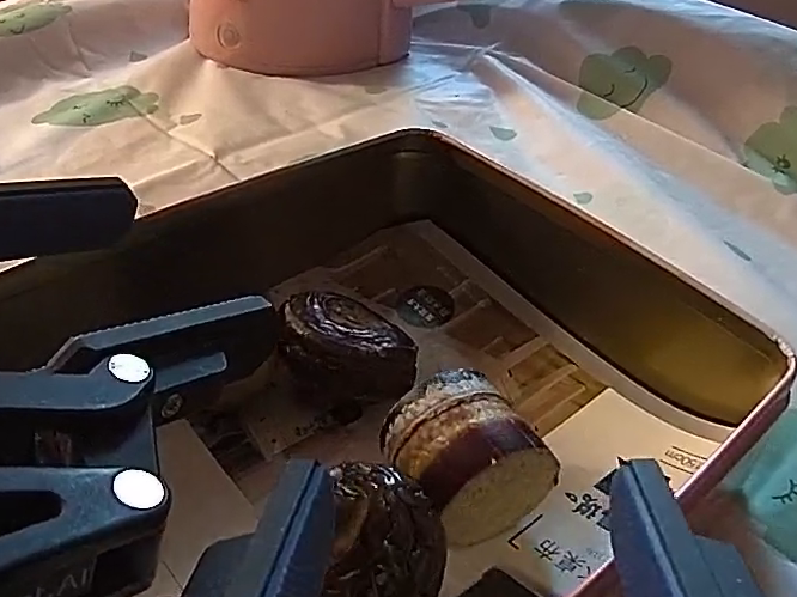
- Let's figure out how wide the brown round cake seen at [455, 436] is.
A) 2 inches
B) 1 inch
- B
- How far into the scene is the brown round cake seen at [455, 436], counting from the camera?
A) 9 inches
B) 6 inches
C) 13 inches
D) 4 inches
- B
